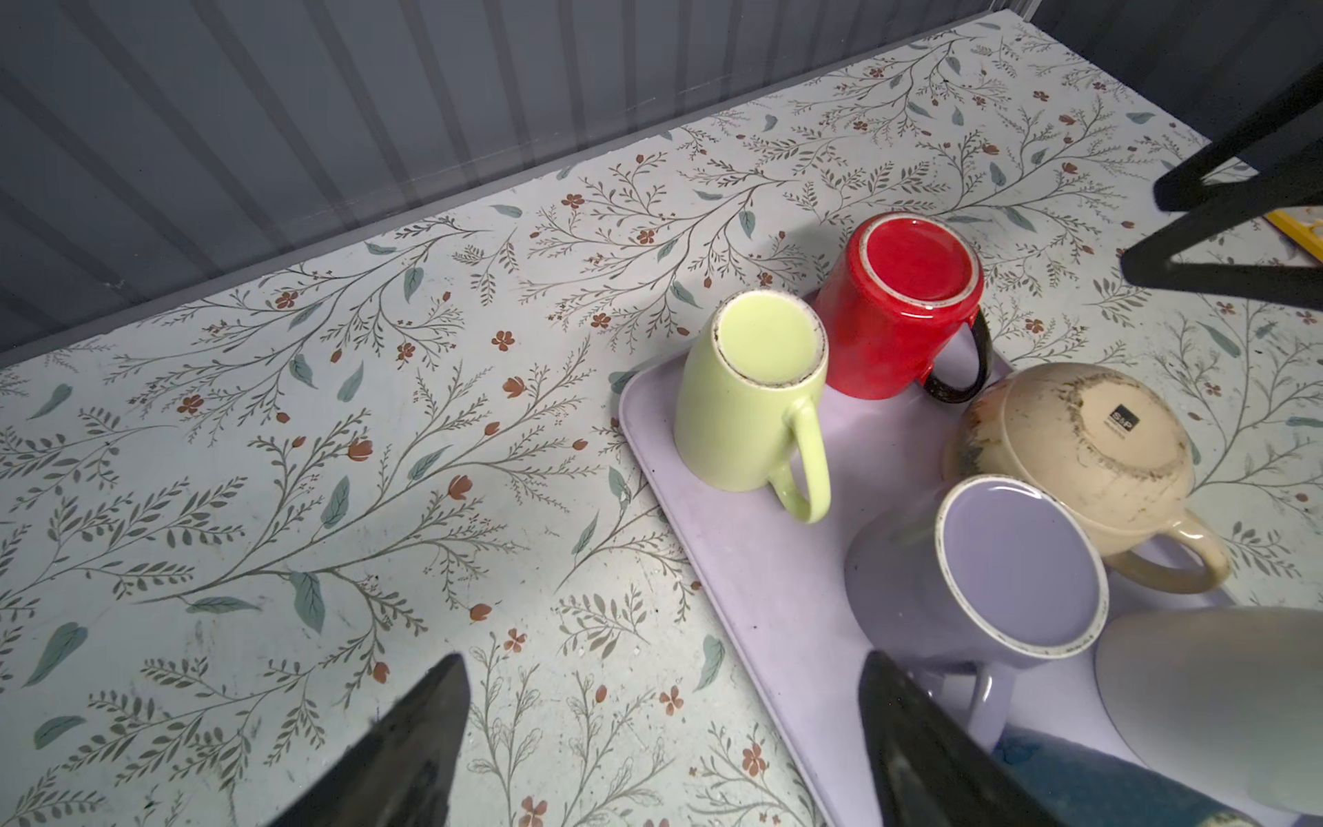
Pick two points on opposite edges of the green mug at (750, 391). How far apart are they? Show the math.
Physical size ≈ 11.5 cm
Opposite edges: (748, 292), (752, 489)
Size in the image = √((752 − 748)² + (489 − 292)²) = 197 px
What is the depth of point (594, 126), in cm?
46.4
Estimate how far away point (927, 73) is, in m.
0.510
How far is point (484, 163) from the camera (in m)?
0.437
